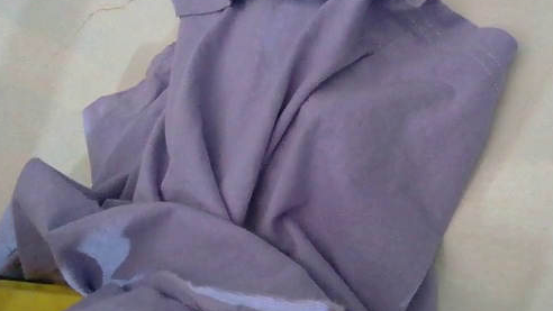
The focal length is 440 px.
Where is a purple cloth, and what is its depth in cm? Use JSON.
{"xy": [282, 170], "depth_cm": 20.4}
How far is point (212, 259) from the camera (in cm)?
19.0
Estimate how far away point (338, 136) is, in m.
0.196
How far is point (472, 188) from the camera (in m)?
0.206
